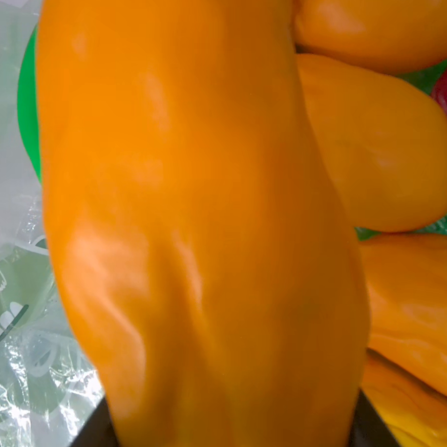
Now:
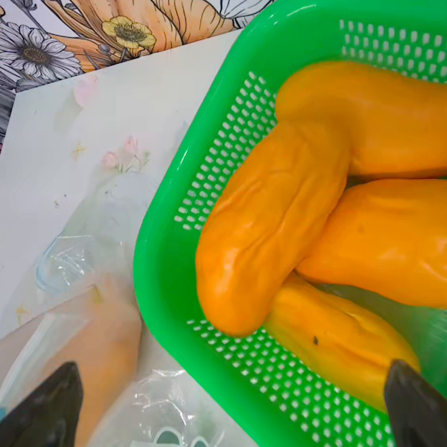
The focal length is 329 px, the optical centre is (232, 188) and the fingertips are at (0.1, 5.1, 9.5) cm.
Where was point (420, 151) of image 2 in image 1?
[374, 33]
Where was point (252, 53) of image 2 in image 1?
out of view
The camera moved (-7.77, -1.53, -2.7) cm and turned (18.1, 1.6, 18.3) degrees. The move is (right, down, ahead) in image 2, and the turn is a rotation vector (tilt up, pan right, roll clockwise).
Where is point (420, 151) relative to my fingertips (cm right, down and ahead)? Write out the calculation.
In image 1: (374, 33)
Lens distortion: small
Corrected for the turn = (374, 33) rotated by (-18.1, -1.6, -18.3) degrees = (315, 116)
Disparity in x = 315 − 420 = -105 px
Pixels from centre = 315 − 232 = 83 px
Depth = (focal length × move right − pixels from centre × move ahead) / disparity = (329 × (-7.77) − 83 × (-2.7)) / (-105) = (-2556.33 − (-224.1)) / (-105) = -2332.23 / (-105) = 22.2 cm
Right of the camera ≈ 12.7 cm
Down from the camera ≈ -2.3 cm
Offset = (right, down, depth) − fingertips = (12.7, -2.3, 22.2) − (0.1, 5.1, 9.5) = (12.6, -7.4, 12.7) cm
Between the fingers? no
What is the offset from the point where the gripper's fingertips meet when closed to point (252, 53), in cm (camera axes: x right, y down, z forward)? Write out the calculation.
In image 1: out of view, so can't triangulate
Depth ≈ 27.1 cm
Right of the camera ≈ 1.7 cm
Down from the camera ≈ -10.4 cm
Offset = (right, down, depth) − fingertips = (1.7, -10.4, 27.1) − (0.1, 5.1, 9.5) = (1.6, -15.5, 17.6) cm
Between the fingers? no
